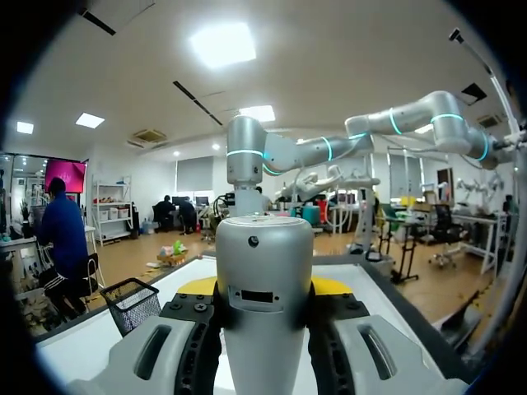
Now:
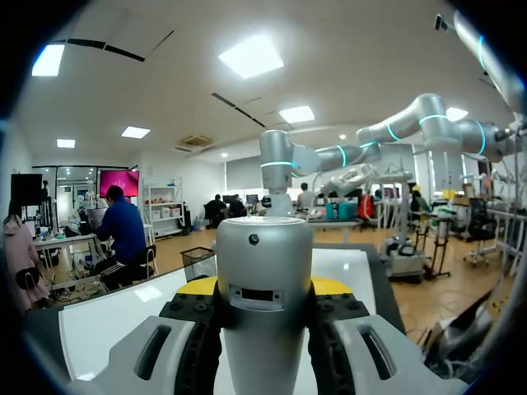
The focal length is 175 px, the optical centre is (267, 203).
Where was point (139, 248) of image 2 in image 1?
[79, 257]
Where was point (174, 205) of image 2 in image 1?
[122, 205]
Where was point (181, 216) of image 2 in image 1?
[129, 218]
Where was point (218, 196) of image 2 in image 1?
[168, 197]
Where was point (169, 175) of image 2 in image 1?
[119, 172]
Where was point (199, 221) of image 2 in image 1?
[148, 224]
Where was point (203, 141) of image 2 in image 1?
[156, 136]
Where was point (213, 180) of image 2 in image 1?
[163, 180]
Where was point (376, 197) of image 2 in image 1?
[331, 202]
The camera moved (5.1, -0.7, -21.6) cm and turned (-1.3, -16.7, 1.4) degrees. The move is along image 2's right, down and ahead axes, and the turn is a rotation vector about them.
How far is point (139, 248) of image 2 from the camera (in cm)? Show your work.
In image 1: (79, 257)
Lens distortion: too large to triangulate
Estimated depth ≈ 120.3 cm
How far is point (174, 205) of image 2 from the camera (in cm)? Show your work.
In image 1: (122, 205)
Lens distortion: too large to triangulate
Estimated depth ≈ 470.4 cm
